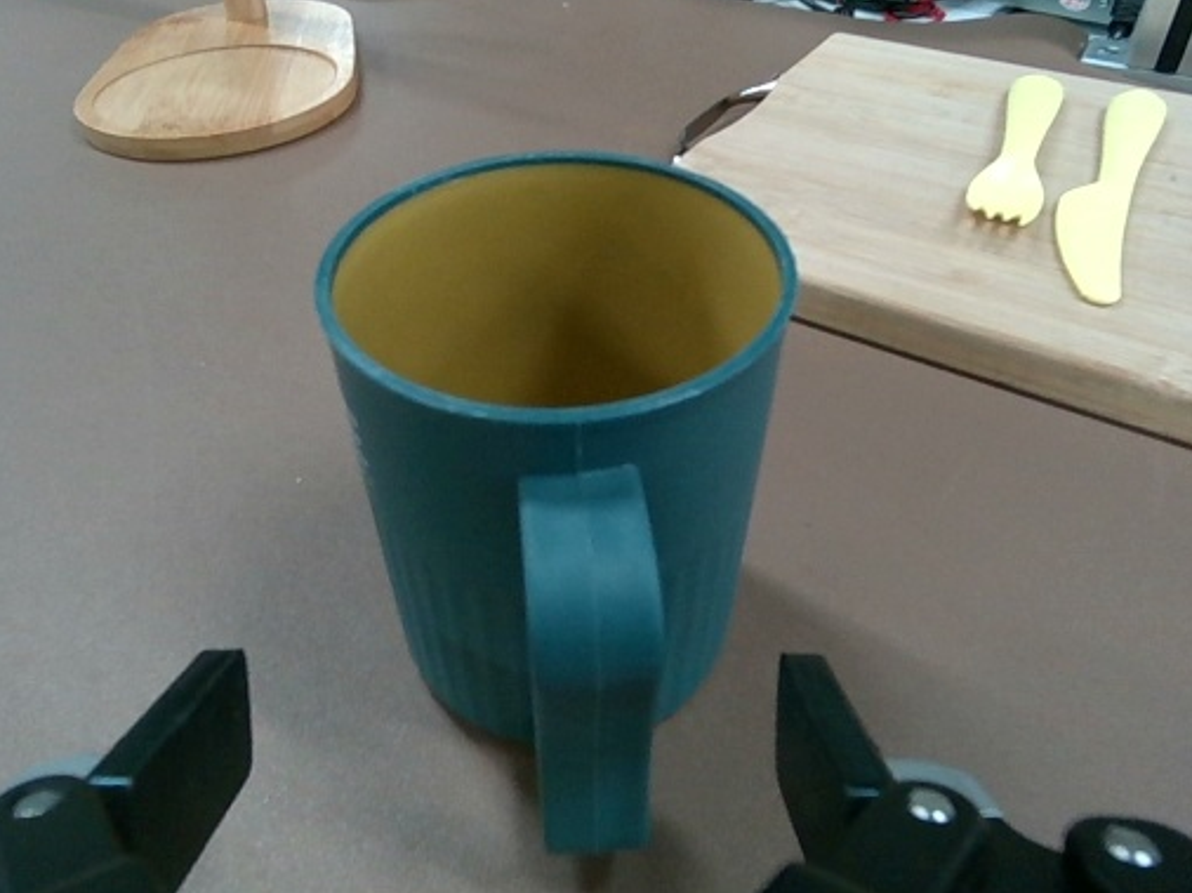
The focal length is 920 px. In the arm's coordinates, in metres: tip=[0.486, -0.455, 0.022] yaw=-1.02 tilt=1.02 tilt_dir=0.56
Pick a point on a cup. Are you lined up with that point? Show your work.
Cup: pixel (552, 422)
Spot straight below the gripper: (513, 706)
Gap right in the picture ≈ 0.009 m
Gap up in the picture ≈ 0.001 m
Picture right, in the arm's axes = (cos(yaw), sin(yaw)) = (cos(-1.02), sin(-1.02)) = (0.523, -0.852)
Picture up, in the arm's axes = (-sin(yaw), cos(yaw)) = (0.852, 0.523)
Move = gap right × picture right + gap up × picture up = 0.009 × (0.523, -0.852) + 0.001 × (0.852, 0.523) = (0.006, -0.007) m
Goal = tip + move = (0.486, -0.455) + (0.006, -0.007) = (0.492, -0.462) m
Distance to move = √(0.006² + (-0.007)²) = 0.009 m
Lined up (within 0.02 m)? 0.009 < 0.02, so yes
